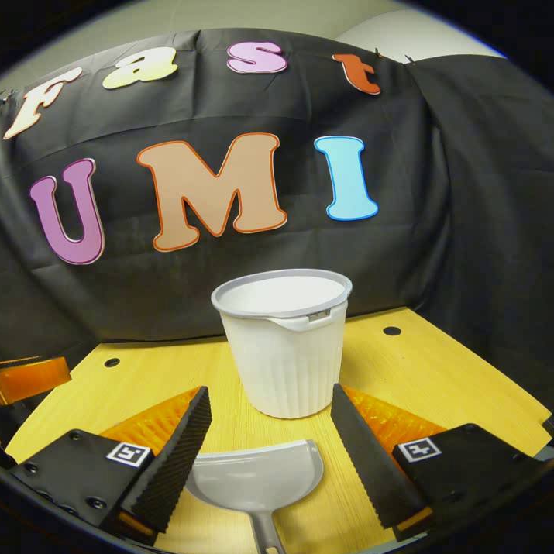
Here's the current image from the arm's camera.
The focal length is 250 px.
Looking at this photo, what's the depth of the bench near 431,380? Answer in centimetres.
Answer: 41.0 centimetres
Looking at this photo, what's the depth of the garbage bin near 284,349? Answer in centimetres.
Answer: 32.2 centimetres
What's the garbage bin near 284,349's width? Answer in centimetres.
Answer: 16.8 centimetres
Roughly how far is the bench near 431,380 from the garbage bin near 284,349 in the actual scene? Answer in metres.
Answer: 0.363 metres
